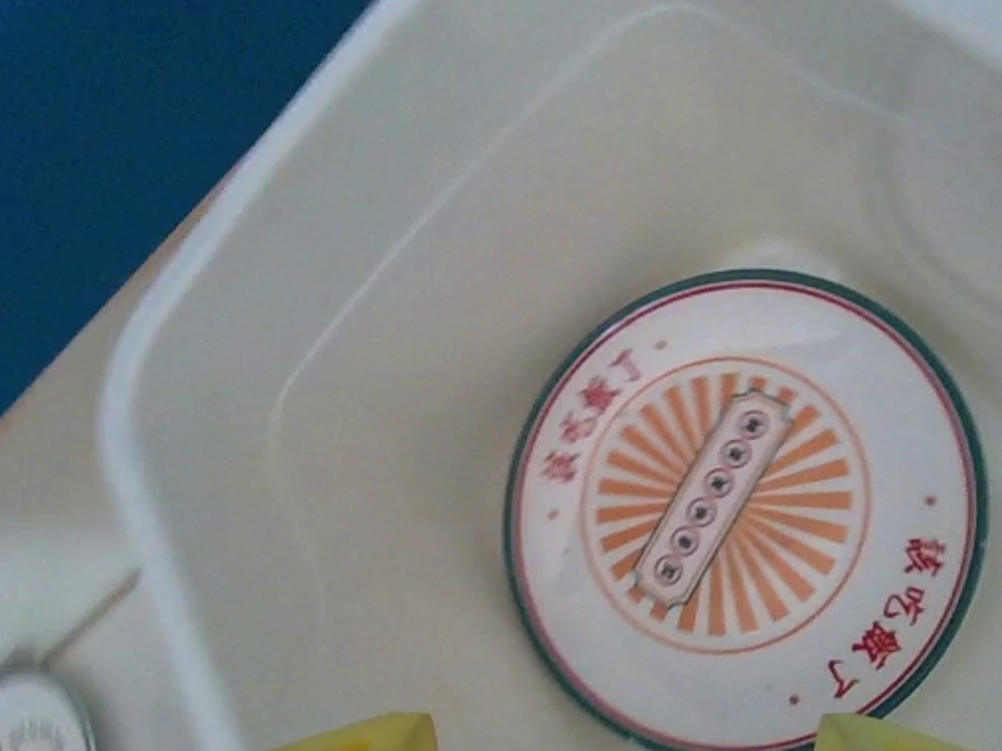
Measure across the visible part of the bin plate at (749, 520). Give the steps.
Real size ≈ 19.0 cm
Edges: (505, 517), (987, 517)
Size in the image = 987 − 505 = 482 px
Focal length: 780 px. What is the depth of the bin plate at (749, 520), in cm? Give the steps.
Distance = focal length × real size ÷ size in the image = 780 × 19.0 ÷ 482 = 30.7 cm
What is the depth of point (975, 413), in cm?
28.9
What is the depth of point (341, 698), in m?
0.22
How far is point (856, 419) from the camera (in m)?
0.30
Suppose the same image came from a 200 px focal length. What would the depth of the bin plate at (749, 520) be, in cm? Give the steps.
Distance = focal length × real size ÷ size in the image = 200 × 19.0 ÷ 482 = 7.9 cm
